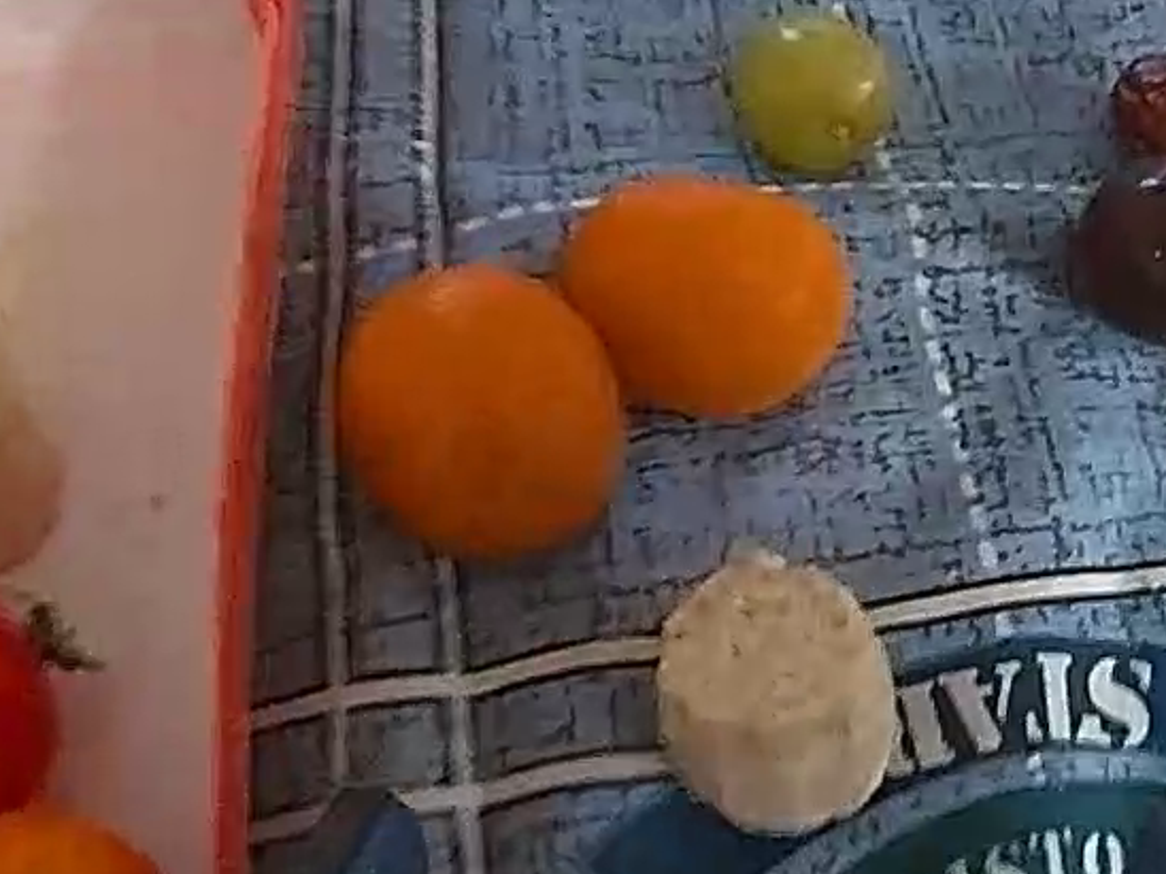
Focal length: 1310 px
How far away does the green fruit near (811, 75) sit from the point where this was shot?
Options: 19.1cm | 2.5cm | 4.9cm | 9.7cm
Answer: 19.1cm
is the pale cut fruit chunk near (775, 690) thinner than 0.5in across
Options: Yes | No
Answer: No
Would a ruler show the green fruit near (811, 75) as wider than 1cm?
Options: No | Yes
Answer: Yes
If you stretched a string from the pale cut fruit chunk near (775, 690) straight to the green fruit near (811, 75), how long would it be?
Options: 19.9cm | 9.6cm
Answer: 9.6cm
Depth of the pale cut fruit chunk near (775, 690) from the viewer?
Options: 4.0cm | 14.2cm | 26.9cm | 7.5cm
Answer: 14.2cm
